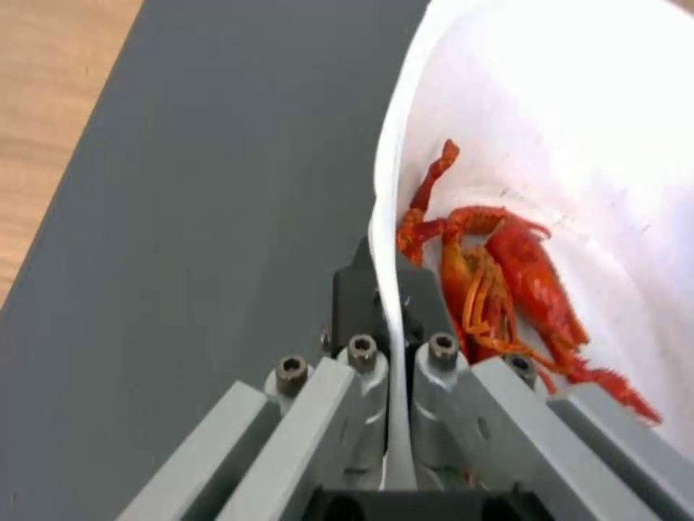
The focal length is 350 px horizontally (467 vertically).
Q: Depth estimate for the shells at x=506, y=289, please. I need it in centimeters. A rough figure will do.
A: 18 cm
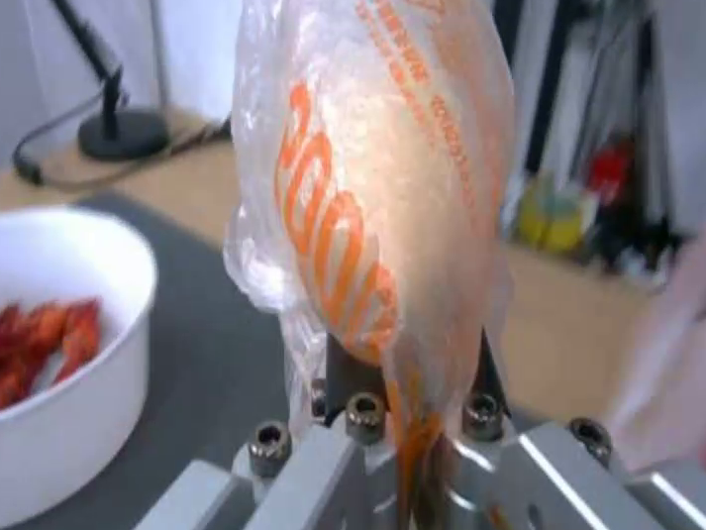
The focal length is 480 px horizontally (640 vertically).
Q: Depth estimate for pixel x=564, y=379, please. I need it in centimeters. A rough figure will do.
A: 48 cm
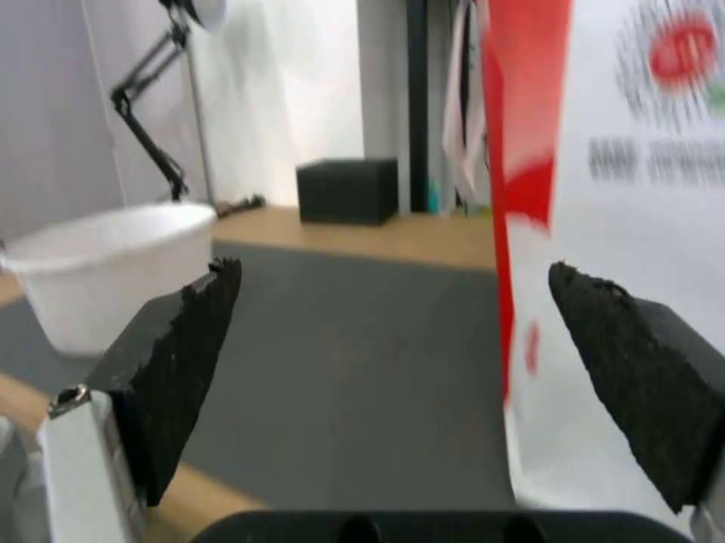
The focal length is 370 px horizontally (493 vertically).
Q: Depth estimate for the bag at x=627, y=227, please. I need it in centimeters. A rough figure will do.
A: 18 cm
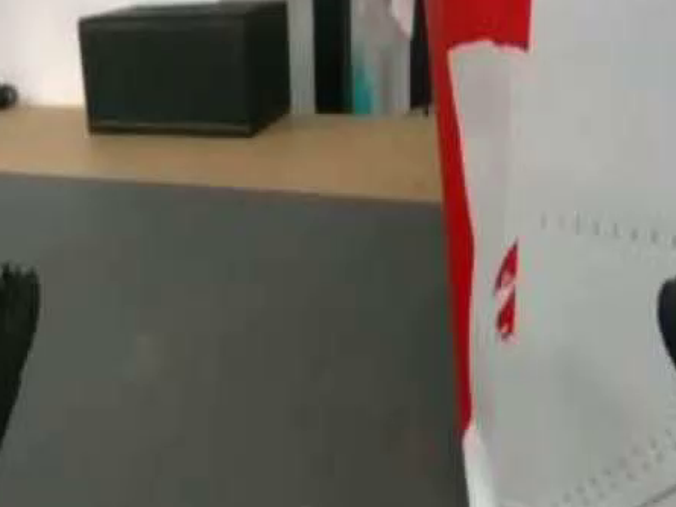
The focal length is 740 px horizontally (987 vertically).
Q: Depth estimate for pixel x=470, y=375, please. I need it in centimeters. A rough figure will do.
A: 25 cm
